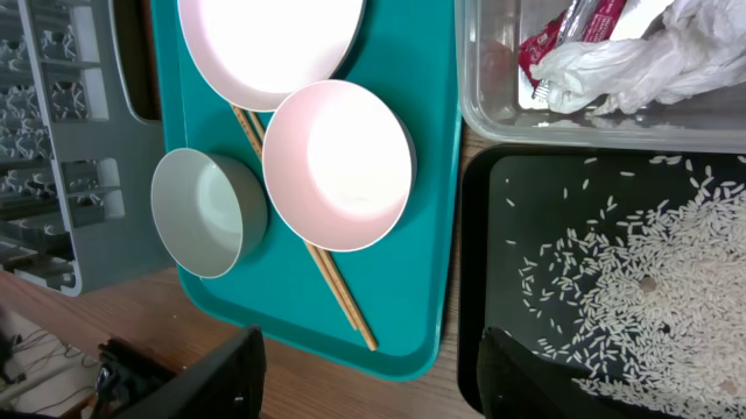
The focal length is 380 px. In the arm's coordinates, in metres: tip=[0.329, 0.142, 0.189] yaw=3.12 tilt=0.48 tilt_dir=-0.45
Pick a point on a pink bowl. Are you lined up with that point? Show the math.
Pink bowl: at (340, 167)
Spot straight below the gripper: (490, 200)
Offset right in the image ≈ -0.116 m
Offset up in the image ≈ 0.017 m
Image right, in the arm's axes = (cos(yaw), sin(yaw)) = (cos(3.12), sin(3.12)) = (-1.000, 0.022)
Image up, in the arm's axes = (-sin(yaw), cos(yaw)) = (-0.022, -1.000)
Move = offset right · image right + offset up · image up = -0.116 · (-1.000, 0.022) + 0.017 · (-0.022, -1.000) = (0.116, -0.020) m
Target = tip + move = (0.329, 0.142) + (0.116, -0.020) = (0.445, 0.122) m
Length of the move = √(0.116² + (-0.020)²) = 0.118 m
Lined up (within 0.02 m)? 0.118 ≥ 0.02, so no
